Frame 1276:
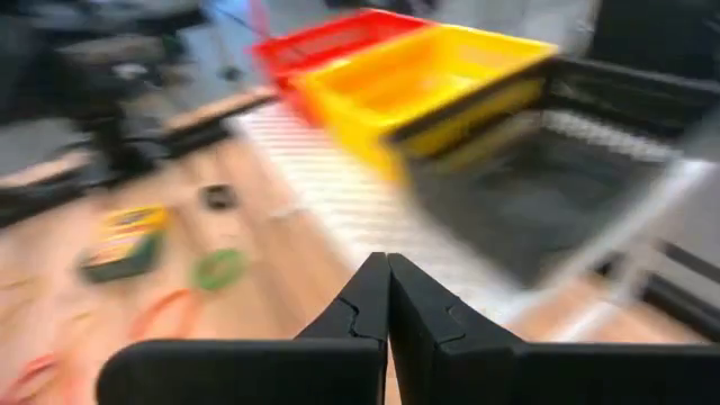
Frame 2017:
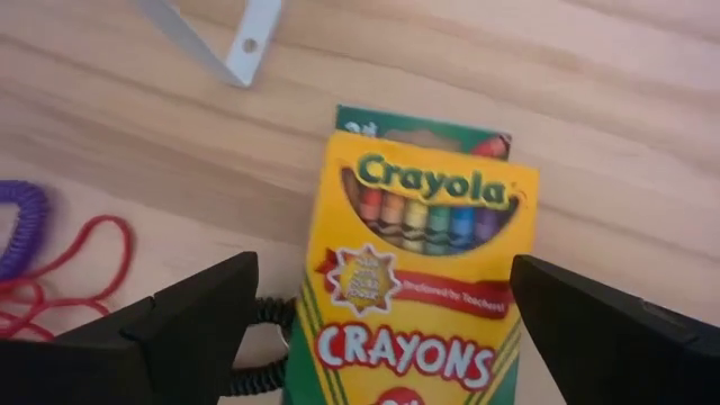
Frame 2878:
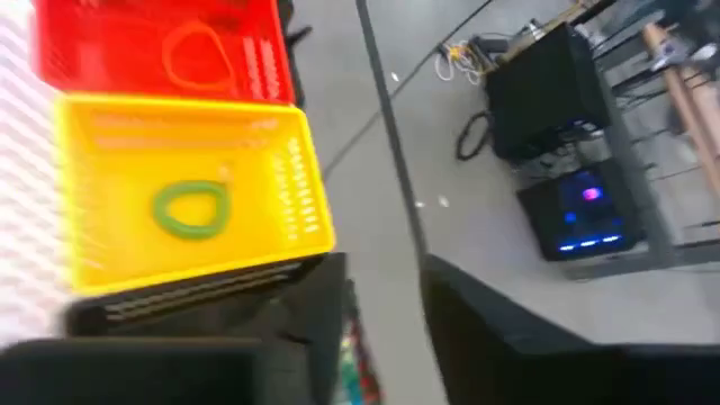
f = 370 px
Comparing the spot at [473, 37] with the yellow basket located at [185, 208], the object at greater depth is the spot at [473, 37].
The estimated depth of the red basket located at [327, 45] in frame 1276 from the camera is 15.4 inches.
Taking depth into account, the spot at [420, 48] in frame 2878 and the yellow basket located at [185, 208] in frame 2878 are 86.8 inches apart.
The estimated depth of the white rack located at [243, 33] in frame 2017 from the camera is 6.4 inches.
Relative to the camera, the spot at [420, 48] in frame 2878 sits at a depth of 86.3 inches.
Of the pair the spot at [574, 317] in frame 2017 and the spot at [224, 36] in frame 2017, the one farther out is the spot at [224, 36] in frame 2017.
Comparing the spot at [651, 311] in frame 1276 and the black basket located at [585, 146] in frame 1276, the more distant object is the spot at [651, 311] in frame 1276.
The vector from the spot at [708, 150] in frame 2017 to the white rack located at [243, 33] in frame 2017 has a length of 7.7 inches.
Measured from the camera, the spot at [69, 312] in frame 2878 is 6.9 inches away.
